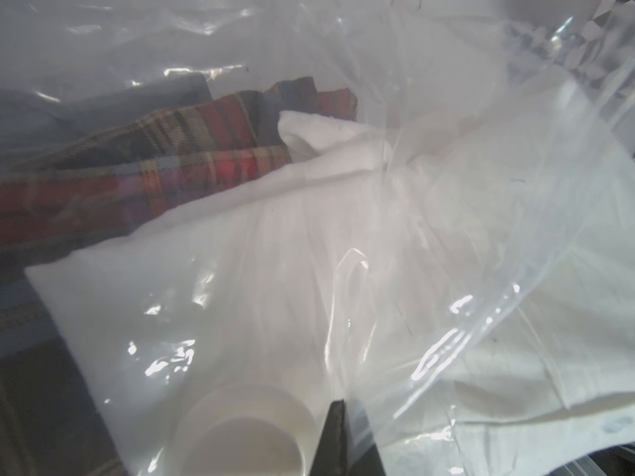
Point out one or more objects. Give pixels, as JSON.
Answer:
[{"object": "valve disc", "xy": [247, 430]}, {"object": "vacuum bag", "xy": [465, 289]}]

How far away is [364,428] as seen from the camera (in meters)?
0.075

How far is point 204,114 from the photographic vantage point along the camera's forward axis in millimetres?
139

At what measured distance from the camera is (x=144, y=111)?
0.138 metres

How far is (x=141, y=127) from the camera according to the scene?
126mm

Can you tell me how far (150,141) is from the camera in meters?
0.128

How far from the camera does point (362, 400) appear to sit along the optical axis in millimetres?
127

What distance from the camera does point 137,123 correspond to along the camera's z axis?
12.6 cm

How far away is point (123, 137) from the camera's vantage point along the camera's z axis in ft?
0.404
